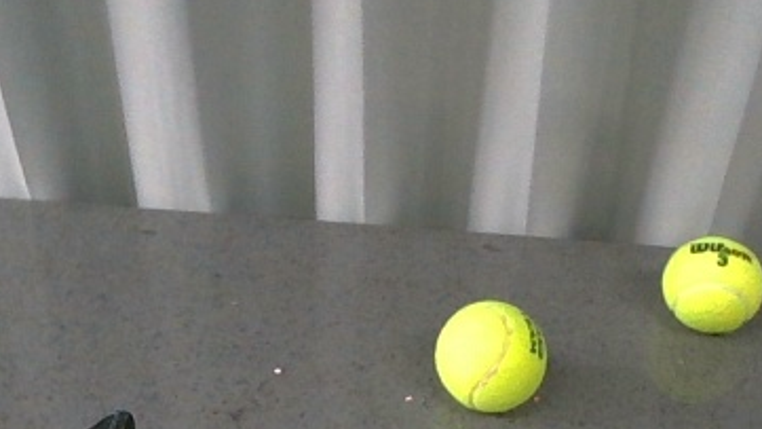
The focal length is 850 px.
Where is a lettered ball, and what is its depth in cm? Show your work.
Position in the image: (716, 275)
Endpoints: (713, 237), (713, 332)
Size in pixels = 332 − 237 = 95 px
Actual size ≈ 6.6 cm
Depth = focal length × actual size / size in pixels = 850 × 6.6 / 95 = 59.1 cm
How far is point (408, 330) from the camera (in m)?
0.59
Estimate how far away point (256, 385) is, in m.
0.52
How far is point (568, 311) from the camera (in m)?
0.62
